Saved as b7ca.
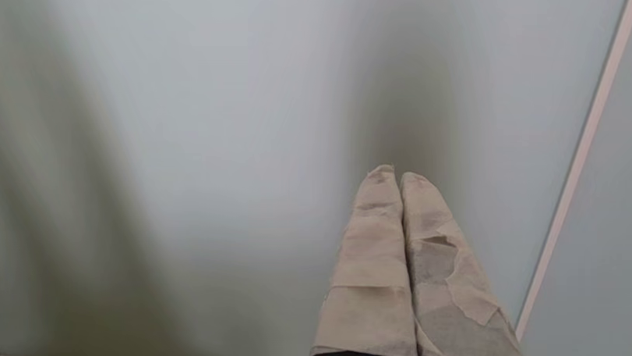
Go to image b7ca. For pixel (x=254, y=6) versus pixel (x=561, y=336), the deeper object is pixel (x=561, y=336).
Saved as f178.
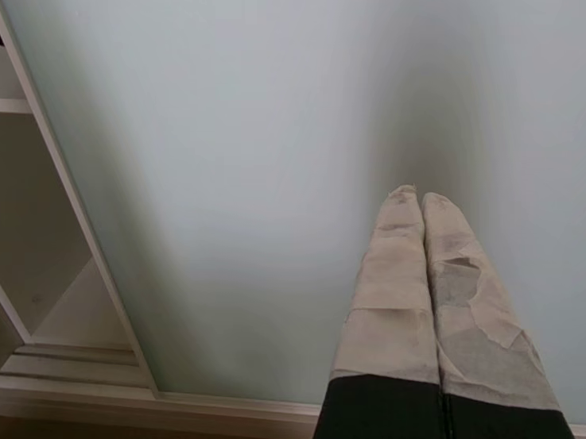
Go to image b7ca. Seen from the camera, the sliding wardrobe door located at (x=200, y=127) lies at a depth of 53.1 centimetres.
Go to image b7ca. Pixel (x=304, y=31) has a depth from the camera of 46.2 centimetres.
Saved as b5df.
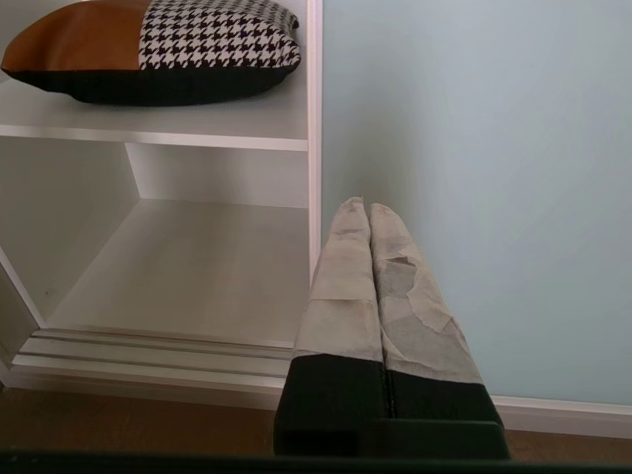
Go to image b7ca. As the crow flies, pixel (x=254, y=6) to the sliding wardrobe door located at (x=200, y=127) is 14.0 centimetres.
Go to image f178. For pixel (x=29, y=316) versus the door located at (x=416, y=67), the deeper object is pixel (x=29, y=316).
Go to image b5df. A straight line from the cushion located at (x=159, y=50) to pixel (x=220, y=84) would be 9.2 centimetres long.
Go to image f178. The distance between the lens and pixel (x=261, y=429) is 80.9 centimetres.
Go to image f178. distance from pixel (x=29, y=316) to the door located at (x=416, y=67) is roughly 79.8 centimetres
